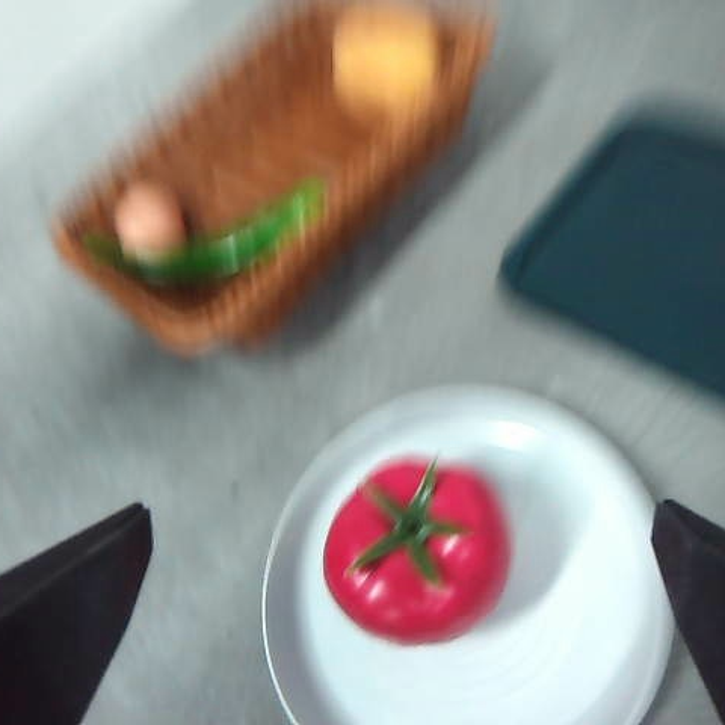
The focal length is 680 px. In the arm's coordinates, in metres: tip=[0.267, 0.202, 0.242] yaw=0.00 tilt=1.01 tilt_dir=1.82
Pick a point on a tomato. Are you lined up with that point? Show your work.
Tomato: at (416, 552)
Where the gripper would land if lowered vertically: (575, 696)
Gap right in the image ≈ -0.046 m
Gap up in the image ≈ 0.043 m
Image right, in the arm's axes = (cos(yaw), sin(yaw)) = (cos(0.00), sin(0.00)) = (1.000, 0.000)
Image up, in the arm's axes = (-sin(yaw), cos(yaw)) = (0.000, 1.000)
Move = gap right × image right + gap up × image up = -0.046 × (1.000, 0.000) + 0.043 × (0.000, 1.000) = (-0.046, 0.043) m
Goal = tip + move = (0.267, 0.202) + (-0.046, 0.043) = (0.221, 0.245) m
Length of the move = √((-0.046)² + 0.043²) = 0.063 m
Lined up (within 0.02 m)? 0.063 ≥ 0.02, so no
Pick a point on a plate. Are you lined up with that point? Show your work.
Plate: at (571, 484)
Where the gripper would land if lowered vertically: (575, 696)
Gap right in the image ≈ 0.012 m
Gap up in the image ≈ 0.088 m
Image right, in the arm's axes = (cos(yaw), sin(yaw)) = (cos(0.00), sin(0.00)) = (1.000, 0.000)
Image up, in the arm's axes = (-sin(yaw), cos(yaw)) = (0.000, 1.000)
Move = gap right × image right + gap up × image up = 0.012 × (1.000, 0.000) + 0.088 × (0.000, 1.000) = (0.012, 0.088) m
Goal = tip + move = (0.267, 0.202) + (0.012, 0.088) = (0.279, 0.290) m
Length of the move = √(0.012² + 0.088²) = 0.089 m
Lined up (within 0.02 m)? 0.089 ≥ 0.02, so no
